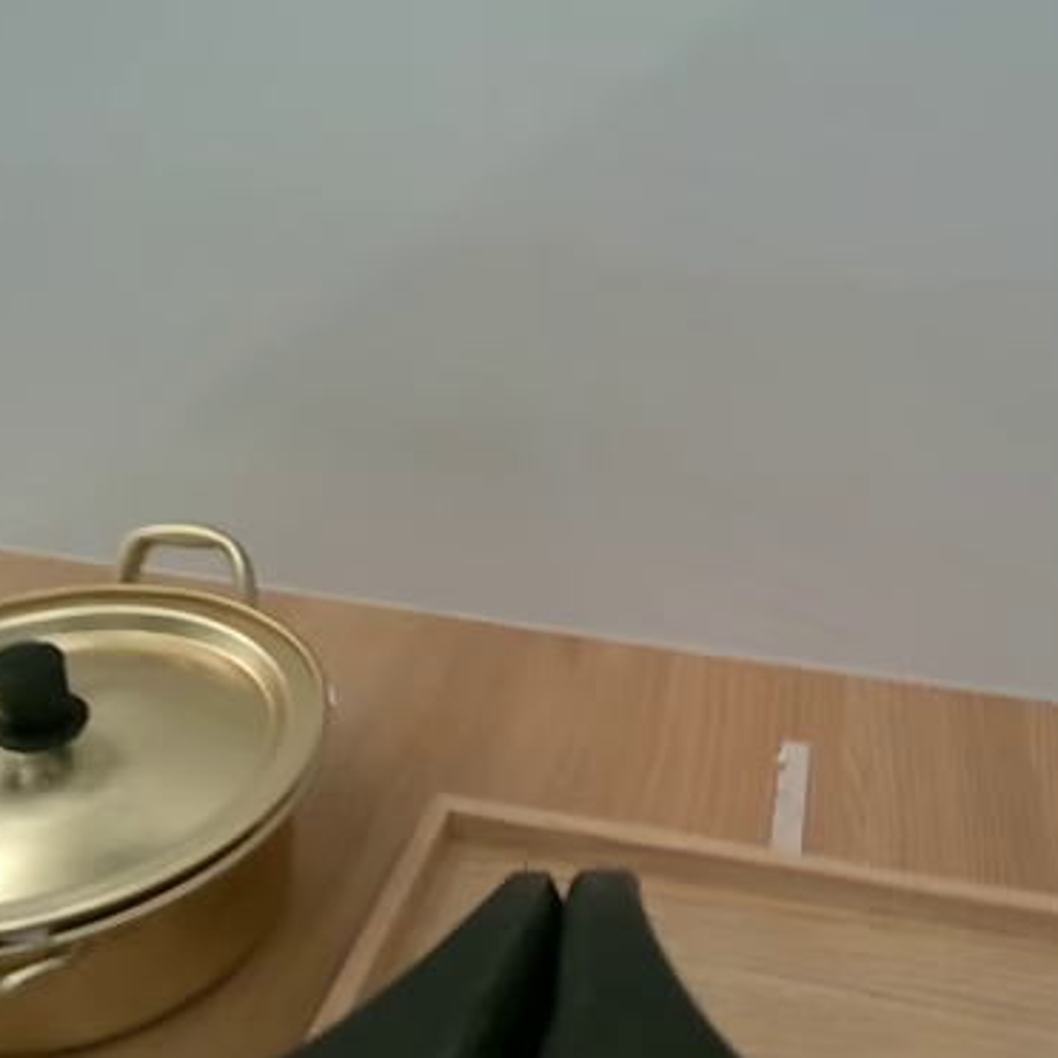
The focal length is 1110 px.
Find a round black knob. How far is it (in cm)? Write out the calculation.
Location: (38, 717)
Opposite edges: (26, 642), (43, 752)
Apparent span = √((43 − 26)² + (752 − 642)²) = 111 px
Physical span ≈ 3.3 cm
Distance from the camera = focal length × physical span ÷ apparent span = 1110 × 3.3 ÷ 111 = 33.0 cm
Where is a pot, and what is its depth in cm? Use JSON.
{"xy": [38, 797], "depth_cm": 31.6}
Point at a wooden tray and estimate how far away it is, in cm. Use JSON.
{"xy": [993, 1039], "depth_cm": 35.1}
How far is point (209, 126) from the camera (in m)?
0.431
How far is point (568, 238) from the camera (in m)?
0.435
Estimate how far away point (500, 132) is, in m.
0.417
